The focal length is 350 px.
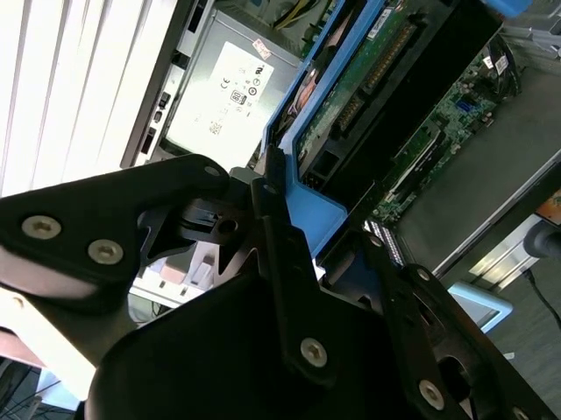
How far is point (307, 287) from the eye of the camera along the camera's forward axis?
79 mm

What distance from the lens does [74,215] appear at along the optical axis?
0.07 metres

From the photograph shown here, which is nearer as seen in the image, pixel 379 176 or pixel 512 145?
pixel 379 176

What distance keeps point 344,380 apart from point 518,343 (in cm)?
245.0

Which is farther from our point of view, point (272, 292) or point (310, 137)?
point (310, 137)

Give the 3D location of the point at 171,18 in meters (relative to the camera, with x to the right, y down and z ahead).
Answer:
(-0.077, -0.136, 0.247)

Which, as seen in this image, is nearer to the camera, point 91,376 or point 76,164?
point 91,376

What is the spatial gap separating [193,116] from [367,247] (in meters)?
0.23

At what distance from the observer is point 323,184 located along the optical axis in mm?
133

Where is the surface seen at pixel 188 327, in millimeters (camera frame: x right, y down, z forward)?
(-17, 23, 65)

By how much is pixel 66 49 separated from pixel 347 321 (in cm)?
48.2

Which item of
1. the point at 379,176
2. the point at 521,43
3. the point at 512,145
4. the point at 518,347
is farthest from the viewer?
the point at 518,347

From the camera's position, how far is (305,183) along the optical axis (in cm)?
13.4

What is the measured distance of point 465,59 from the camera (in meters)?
0.11

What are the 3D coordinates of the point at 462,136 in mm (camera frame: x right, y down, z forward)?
(239, -94, 450)

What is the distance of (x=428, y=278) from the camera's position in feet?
0.39

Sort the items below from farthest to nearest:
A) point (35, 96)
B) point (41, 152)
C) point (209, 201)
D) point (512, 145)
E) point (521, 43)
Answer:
point (41, 152)
point (35, 96)
point (512, 145)
point (521, 43)
point (209, 201)

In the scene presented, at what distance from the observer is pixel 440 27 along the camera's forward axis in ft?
0.34

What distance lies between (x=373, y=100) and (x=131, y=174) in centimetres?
8.1

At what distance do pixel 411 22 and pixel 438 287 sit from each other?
3.40 inches

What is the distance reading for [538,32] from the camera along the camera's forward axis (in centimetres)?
28.9

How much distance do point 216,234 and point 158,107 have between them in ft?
0.70

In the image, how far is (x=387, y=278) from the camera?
10.3 centimetres
